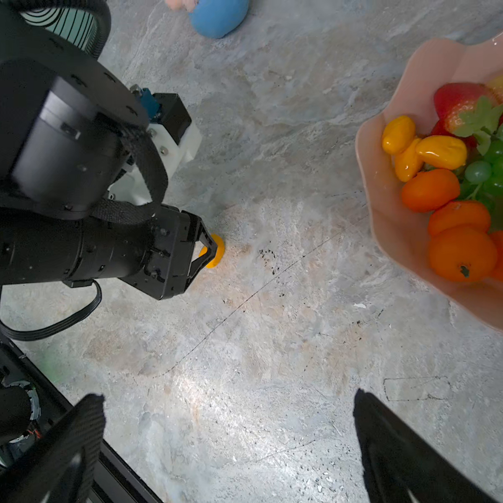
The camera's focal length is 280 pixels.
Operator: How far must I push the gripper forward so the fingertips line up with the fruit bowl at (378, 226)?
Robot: About 16.3 cm
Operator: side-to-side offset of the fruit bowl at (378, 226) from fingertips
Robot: Right: 13.4 cm
